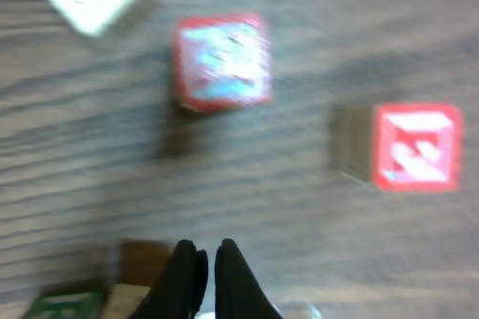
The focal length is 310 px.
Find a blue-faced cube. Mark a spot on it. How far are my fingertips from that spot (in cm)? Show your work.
Where the fingertips would meet: at (195, 257), depth ≈ 9.5 cm
Blue-faced cube: at (221, 63), depth ≈ 10.3 cm
Forward = object depth - fingertip depth = 10.3 - 9.5 = 0.8 cm
Right of the fingertips ≈ 0.8 cm
Down from the fingertips ≈ -6.1 cm
Distance = √(forward² + right² + down²) = √(0.8² + 0.8² + (-6.1)²) = 6.2 cm
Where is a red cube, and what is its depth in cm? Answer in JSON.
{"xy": [418, 147], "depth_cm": 10.8}
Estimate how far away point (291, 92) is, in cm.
13.5
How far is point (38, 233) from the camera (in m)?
0.139
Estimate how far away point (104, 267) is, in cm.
14.2
